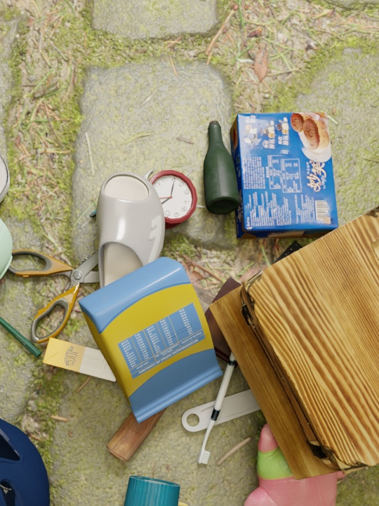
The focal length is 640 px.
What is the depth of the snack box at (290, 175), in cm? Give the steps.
Opposite edges: (283, 112), (283, 237)
Real size ≈ 21.0 cm
Size in the image = 237 - 112 = 125 px
Depth = focal length · real size / size in the image = 640 · 21.0 / 125 = 107.5 cm
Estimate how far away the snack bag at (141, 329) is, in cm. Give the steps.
Opposite edges: (124, 276), (186, 395)
Real size ≈ 20.0 cm
Size in the image = √((186 - 124)² + (395 - 276)²) = 134 px
Depth = focal length · real size / size in the image = 640 · 20.0 / 134 = 95.5 cm
